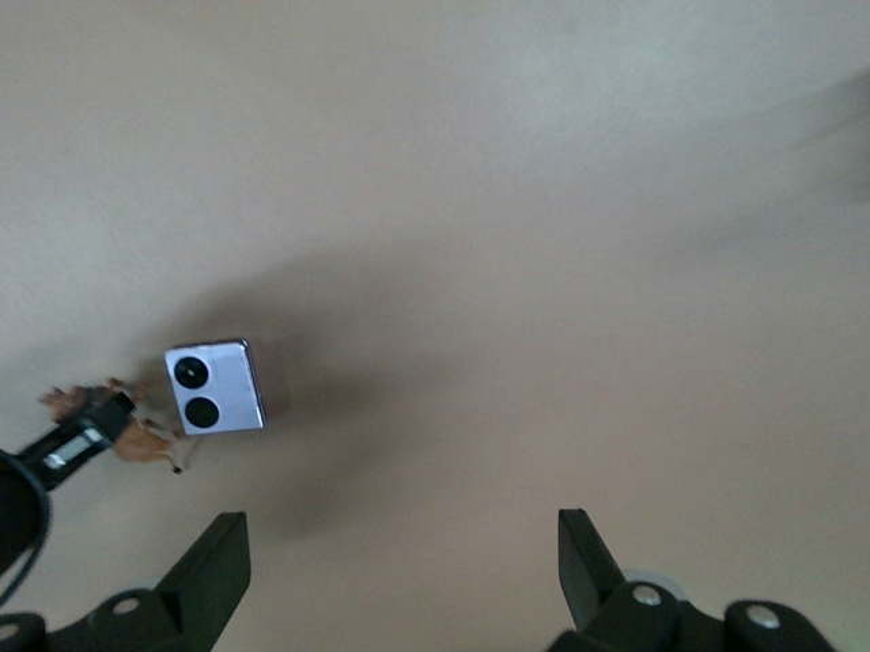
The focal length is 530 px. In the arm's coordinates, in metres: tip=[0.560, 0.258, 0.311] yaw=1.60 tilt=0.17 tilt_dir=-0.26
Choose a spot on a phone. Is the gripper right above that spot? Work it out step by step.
Phone: pixel (212, 376)
Going straight down, the gripper lands at: (438, 300)
Offset right in the image: about -0.199 m
Offset up in the image: about -0.062 m
Image right, in the arm's axes = (cos(yaw), sin(yaw)) = (cos(1.60), sin(1.60)) = (-0.029, 1.000)
Image up, in the arm's axes = (-sin(yaw), cos(yaw)) = (-1.000, -0.029)
Move = offset right * image right + offset up * image up = -0.199 * (-0.029, 1.000) + (-0.062) * (-1.000, -0.029) = (0.068, -0.197) m
Target = tip + move = (0.560, 0.258) + (0.068, -0.197) = (0.628, 0.061) m
Distance to move = sqrt(0.068^2 + (-0.197)^2) = 0.208 m
Lined up (within 0.02 m)? 0.208 >= 0.02, so no
